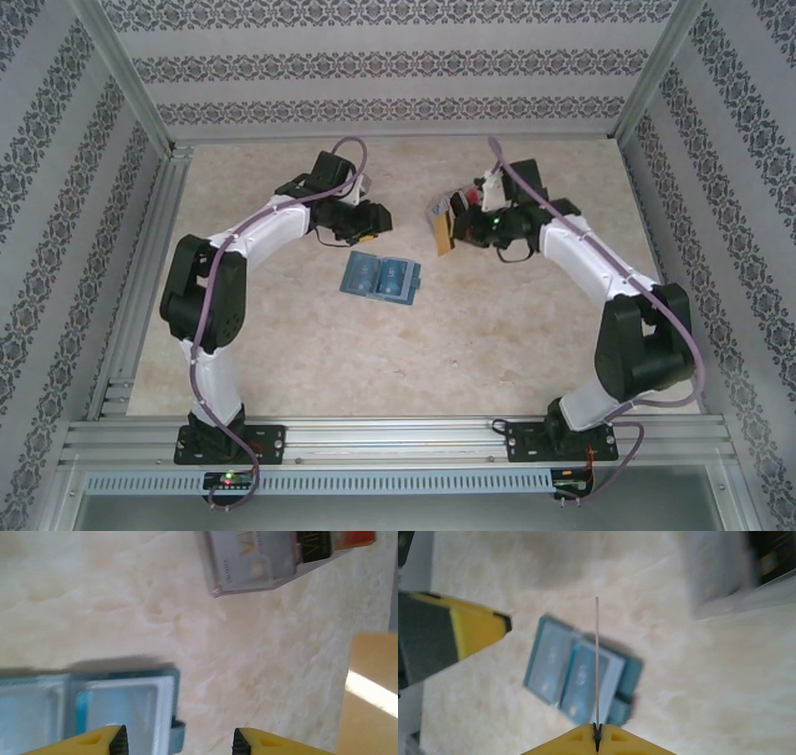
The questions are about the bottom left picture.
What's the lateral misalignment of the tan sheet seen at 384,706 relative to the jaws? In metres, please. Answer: 0.105 m to the right
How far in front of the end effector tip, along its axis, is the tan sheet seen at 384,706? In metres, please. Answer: 0.049 m
